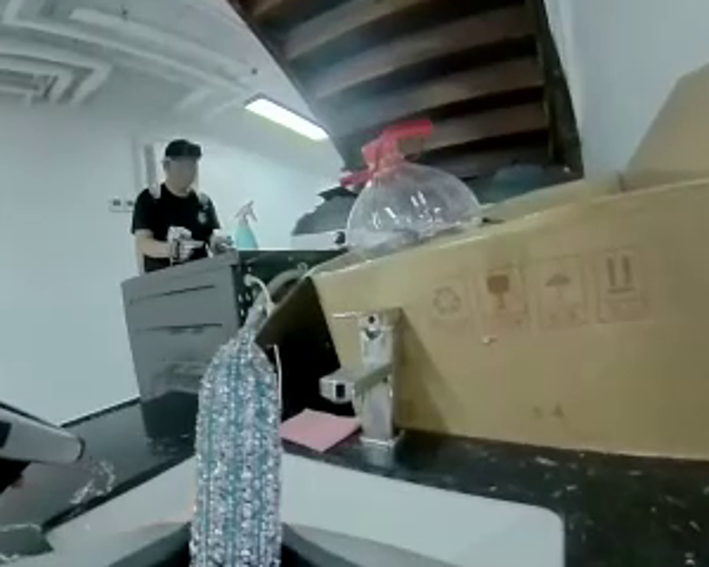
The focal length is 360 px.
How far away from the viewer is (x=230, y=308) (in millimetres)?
766

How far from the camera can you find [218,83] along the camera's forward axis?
97.20 inches

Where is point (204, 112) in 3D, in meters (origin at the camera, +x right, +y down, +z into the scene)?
(-1.175, -1.504, 2.795)

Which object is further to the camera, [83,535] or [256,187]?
[256,187]

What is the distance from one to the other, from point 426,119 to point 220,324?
184.4cm

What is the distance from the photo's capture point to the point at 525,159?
2.175 metres

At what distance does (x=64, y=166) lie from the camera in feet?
5.952

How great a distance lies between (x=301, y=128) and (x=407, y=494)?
3.637 metres

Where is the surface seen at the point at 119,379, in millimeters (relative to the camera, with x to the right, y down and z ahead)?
(-1554, 613, 1983)

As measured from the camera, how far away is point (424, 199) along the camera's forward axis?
603 mm

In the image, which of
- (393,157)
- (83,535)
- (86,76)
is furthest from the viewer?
(86,76)

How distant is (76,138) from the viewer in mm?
1898

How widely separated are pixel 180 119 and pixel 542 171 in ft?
8.677

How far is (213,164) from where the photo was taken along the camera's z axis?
2.963 m

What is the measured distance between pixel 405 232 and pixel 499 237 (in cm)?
21.8

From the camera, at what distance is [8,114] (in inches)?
58.49

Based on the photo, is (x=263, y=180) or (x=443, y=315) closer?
(x=443, y=315)

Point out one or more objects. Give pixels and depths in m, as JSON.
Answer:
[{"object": "scrubber", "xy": [237, 539], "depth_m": 0.070}]
